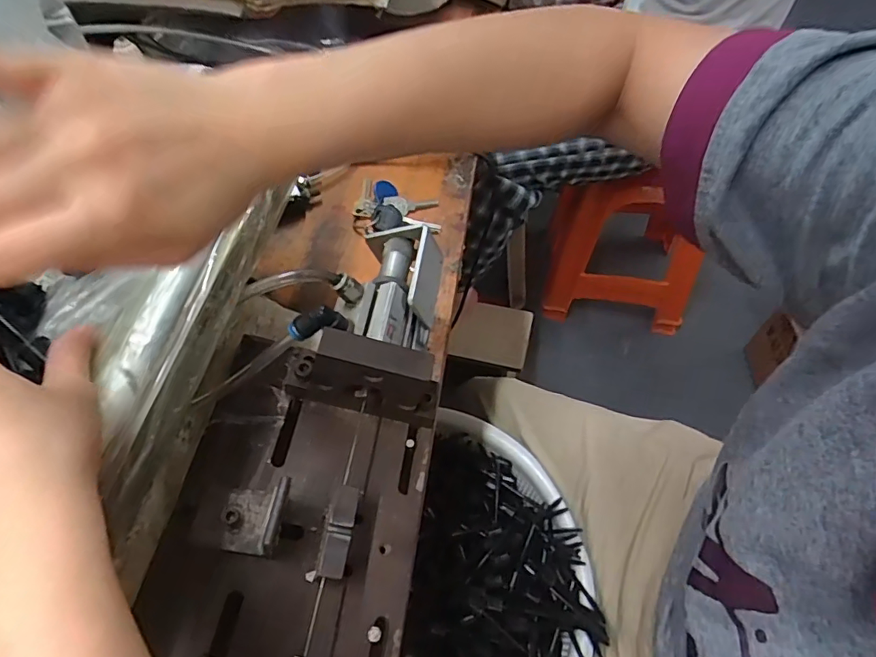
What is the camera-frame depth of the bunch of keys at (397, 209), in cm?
52.2
